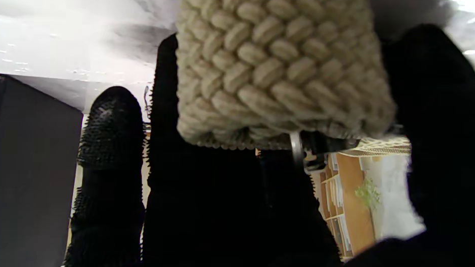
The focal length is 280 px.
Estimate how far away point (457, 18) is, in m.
0.083
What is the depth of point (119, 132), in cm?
10.8
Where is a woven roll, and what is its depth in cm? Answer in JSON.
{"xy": [282, 74], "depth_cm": 5.4}
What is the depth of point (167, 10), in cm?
8.2
